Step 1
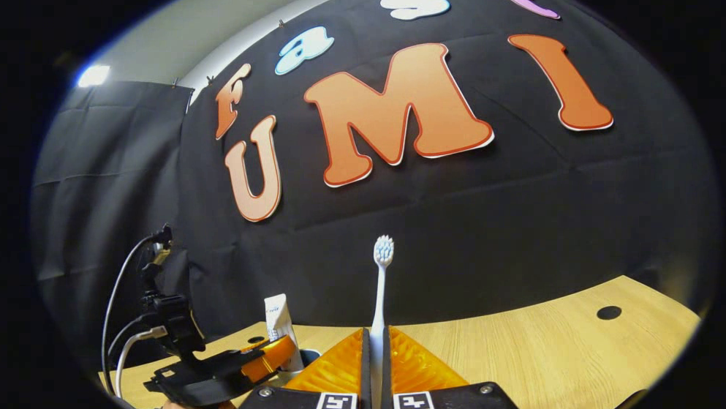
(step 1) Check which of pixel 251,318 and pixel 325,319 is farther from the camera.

The more distant is pixel 251,318.

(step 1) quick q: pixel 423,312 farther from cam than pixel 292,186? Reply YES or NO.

NO

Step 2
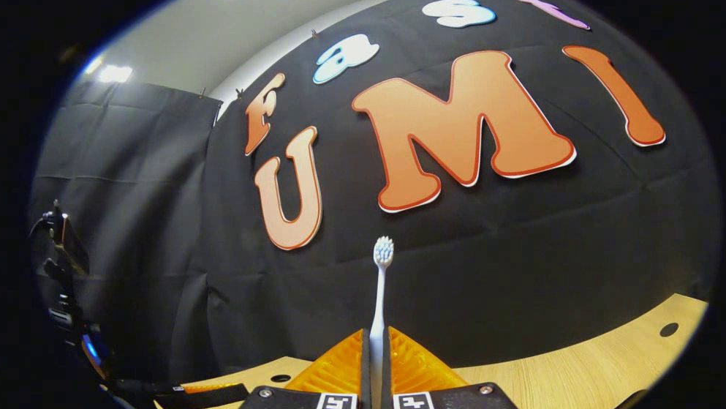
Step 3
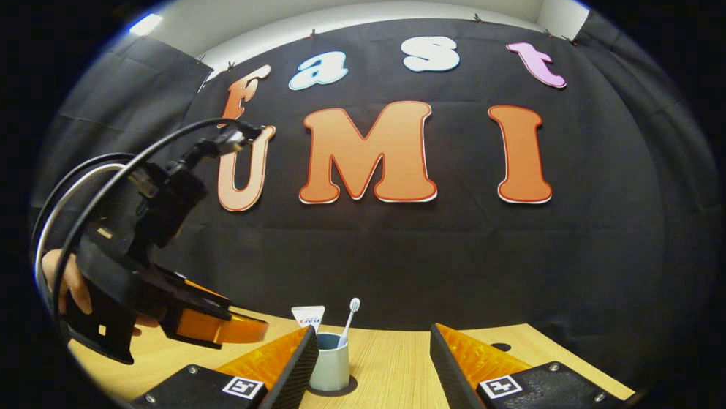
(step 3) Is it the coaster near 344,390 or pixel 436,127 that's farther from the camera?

That's pixel 436,127.

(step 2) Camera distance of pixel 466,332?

I'd say 0.331 m.

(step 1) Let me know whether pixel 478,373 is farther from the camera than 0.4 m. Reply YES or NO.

NO

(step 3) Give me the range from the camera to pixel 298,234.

0.630 m from the camera.

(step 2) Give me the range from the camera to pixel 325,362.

Roughly 0.089 m.

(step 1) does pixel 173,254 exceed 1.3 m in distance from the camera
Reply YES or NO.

NO

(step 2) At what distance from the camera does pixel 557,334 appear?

The camera is 0.239 m from pixel 557,334.

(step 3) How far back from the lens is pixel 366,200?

Around 0.575 m.

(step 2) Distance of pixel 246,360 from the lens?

It's roughly 0.577 m from the lens.

